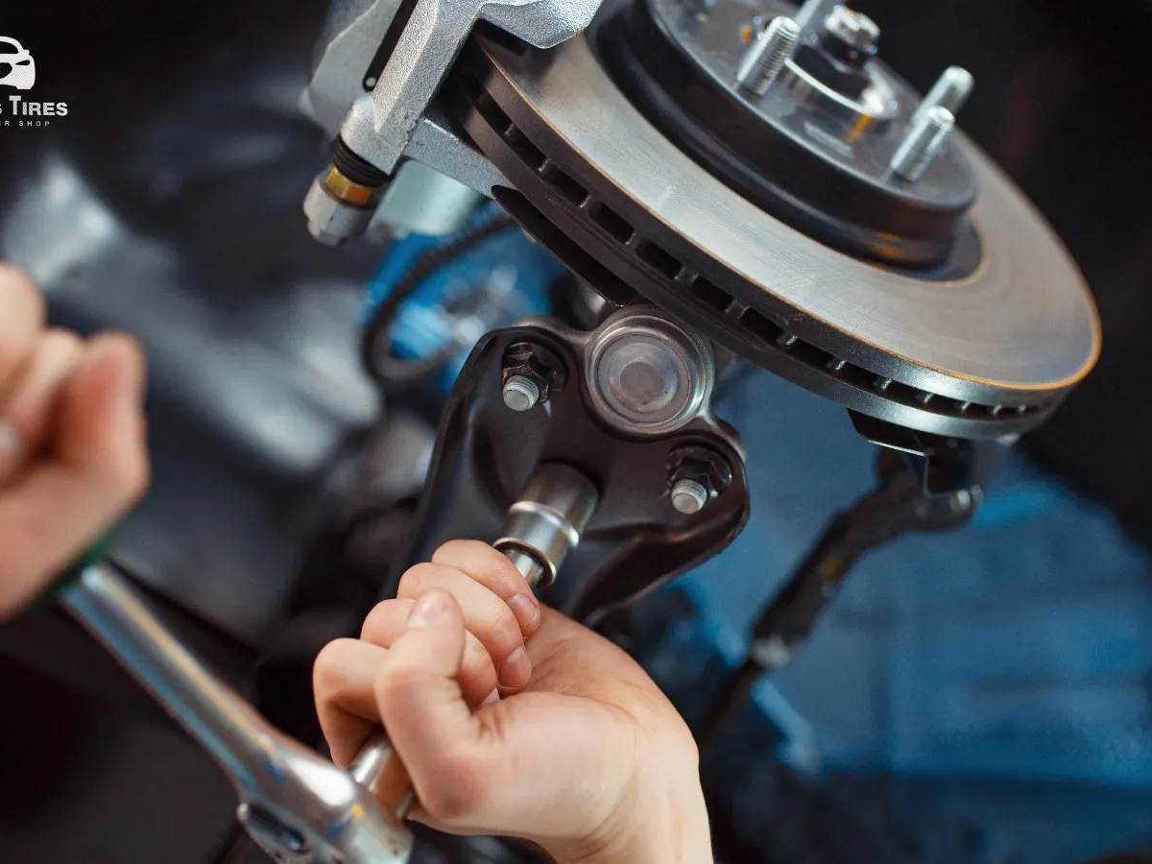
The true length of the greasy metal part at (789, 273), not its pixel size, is 0.260 m.
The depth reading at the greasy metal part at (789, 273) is 0.528 m.
